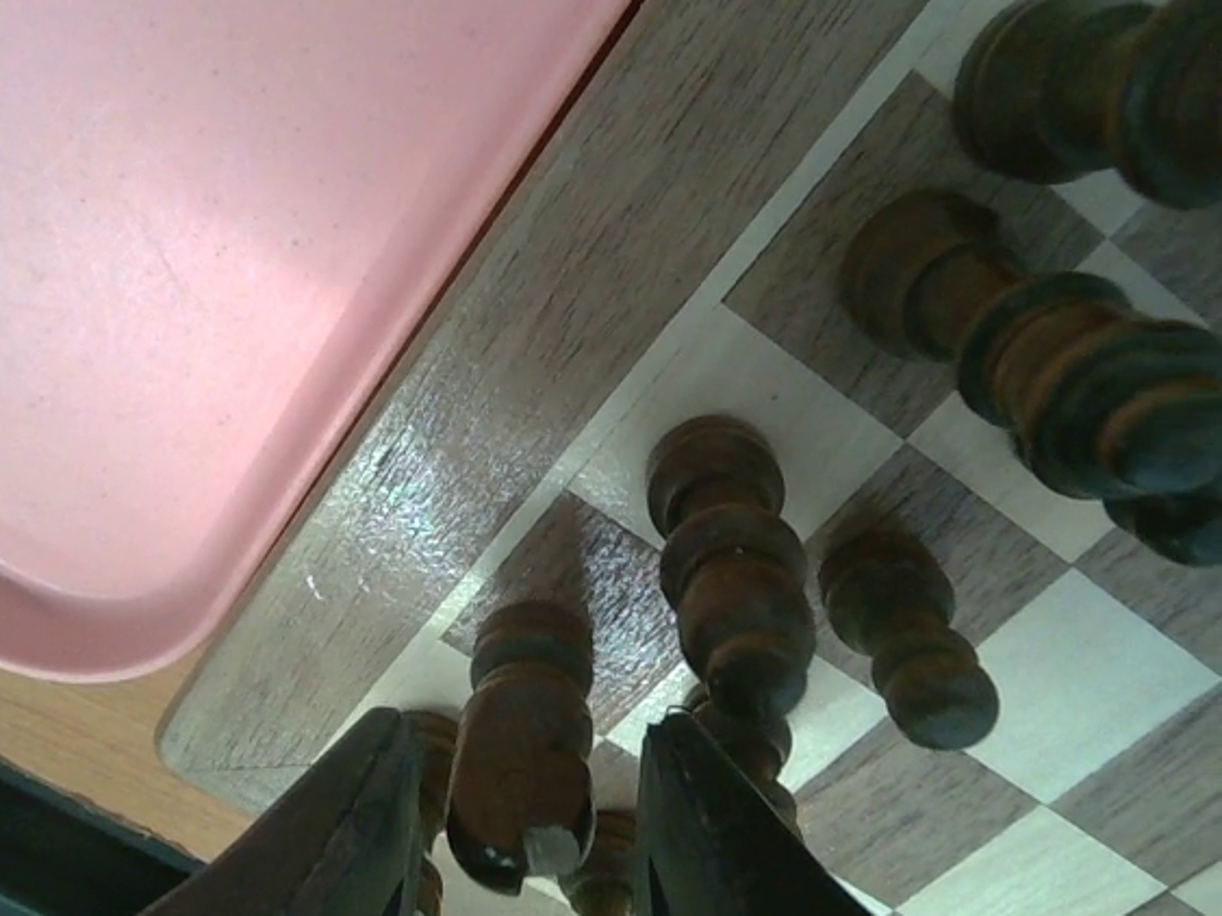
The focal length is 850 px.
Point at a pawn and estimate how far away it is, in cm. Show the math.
Position in the image: (886, 591)
Edge pixels: (851, 542), (978, 741)
Apparent span = √((978 - 851)² + (741 - 542)²) = 236 px
True span ≈ 2.9 cm
Depth = focal length × true span / apparent span = 850 × 2.9 / 236 = 10.4 cm
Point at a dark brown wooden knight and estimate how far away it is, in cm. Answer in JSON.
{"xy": [1088, 79], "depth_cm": 7.2}
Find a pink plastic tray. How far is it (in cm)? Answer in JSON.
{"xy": [163, 187], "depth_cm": 11.9}
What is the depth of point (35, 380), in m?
0.13
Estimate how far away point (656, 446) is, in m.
0.11
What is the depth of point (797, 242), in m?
0.10
